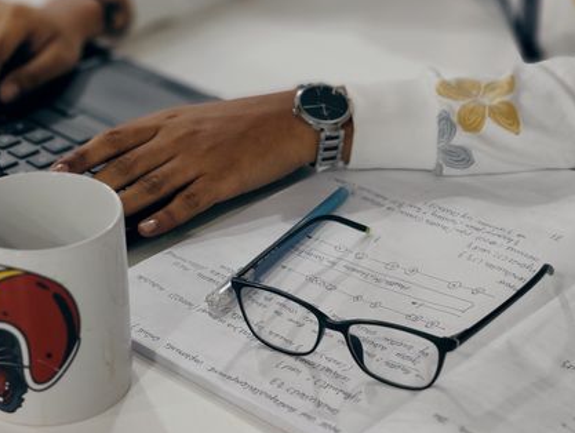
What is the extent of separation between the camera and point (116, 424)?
62 centimetres

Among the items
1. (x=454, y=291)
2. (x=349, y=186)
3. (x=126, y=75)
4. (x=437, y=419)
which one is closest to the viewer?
(x=437, y=419)

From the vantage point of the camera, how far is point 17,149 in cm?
84

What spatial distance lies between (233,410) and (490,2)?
735 mm

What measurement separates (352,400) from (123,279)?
0.47 feet

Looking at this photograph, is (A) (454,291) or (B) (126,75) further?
(B) (126,75)

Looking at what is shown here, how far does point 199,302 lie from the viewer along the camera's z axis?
70cm

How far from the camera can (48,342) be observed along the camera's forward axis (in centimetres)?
58

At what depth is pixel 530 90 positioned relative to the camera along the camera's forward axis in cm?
87

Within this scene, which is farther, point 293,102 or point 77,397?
point 293,102

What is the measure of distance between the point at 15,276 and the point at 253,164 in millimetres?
286

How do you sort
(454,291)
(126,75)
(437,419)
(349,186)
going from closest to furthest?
1. (437,419)
2. (454,291)
3. (349,186)
4. (126,75)

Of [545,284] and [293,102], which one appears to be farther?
[293,102]

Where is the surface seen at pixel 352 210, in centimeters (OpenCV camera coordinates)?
(5, 0, 80)

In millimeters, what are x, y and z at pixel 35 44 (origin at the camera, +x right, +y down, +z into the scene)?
(-221, -150, 977)

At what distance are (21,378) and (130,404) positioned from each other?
66mm

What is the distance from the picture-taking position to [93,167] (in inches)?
31.7

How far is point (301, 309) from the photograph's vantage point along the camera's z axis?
69 centimetres

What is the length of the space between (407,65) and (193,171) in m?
0.35

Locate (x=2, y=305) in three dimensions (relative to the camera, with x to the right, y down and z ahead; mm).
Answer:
(-147, 46, 571)

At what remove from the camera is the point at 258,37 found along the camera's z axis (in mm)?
1143

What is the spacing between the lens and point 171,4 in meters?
1.15

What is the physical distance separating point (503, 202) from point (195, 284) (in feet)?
0.79
